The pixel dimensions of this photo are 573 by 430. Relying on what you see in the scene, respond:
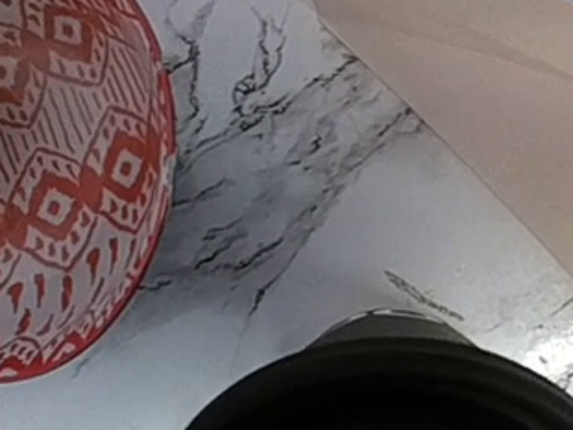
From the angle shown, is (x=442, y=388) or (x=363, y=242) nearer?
(x=442, y=388)

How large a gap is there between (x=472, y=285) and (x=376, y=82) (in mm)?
70

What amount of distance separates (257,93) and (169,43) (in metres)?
0.04

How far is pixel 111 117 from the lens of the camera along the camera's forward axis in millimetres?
190

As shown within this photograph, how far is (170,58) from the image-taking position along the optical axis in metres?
0.20

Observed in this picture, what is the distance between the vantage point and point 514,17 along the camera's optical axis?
0.343 feet

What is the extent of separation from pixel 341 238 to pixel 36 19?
0.389 feet

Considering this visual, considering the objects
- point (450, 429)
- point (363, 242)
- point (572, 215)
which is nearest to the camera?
point (450, 429)

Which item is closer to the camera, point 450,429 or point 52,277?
point 450,429

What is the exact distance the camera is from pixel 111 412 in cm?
20.8

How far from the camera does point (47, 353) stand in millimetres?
155

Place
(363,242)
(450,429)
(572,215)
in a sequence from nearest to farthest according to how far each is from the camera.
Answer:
1. (450,429)
2. (572,215)
3. (363,242)

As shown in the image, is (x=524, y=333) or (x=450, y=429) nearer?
(x=450, y=429)

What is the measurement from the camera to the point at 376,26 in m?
0.19

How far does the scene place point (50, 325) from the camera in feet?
0.56

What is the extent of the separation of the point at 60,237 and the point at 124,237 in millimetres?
28

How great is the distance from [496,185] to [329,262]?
0.188 ft

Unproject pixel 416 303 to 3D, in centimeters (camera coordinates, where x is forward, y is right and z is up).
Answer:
(19.0, 4.1, -2.8)

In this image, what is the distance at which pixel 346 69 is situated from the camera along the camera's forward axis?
19.2 cm

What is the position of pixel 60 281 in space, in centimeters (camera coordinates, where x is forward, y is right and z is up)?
(18.9, -7.2, -1.9)

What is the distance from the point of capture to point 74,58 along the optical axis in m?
0.19

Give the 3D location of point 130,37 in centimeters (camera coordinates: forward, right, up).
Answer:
(15.9, -4.2, 4.7)

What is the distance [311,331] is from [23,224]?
102 mm
